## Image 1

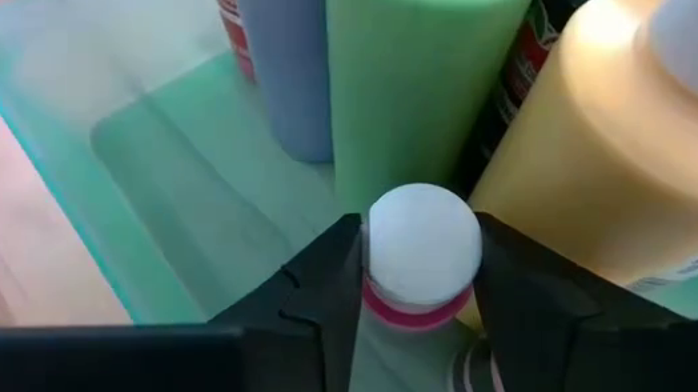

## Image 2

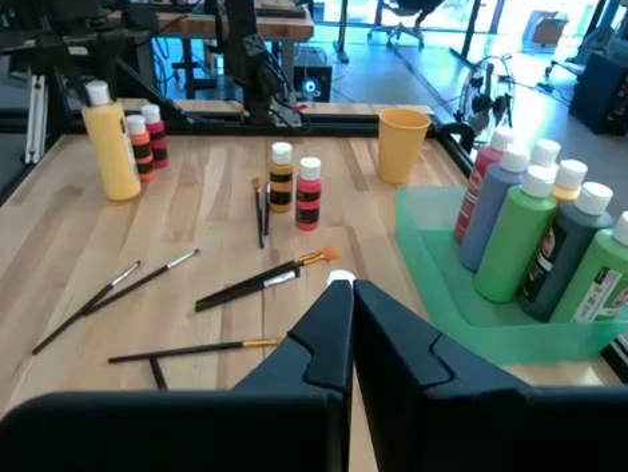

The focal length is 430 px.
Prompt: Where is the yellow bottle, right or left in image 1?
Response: right

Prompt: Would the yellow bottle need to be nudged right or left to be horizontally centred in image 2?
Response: right

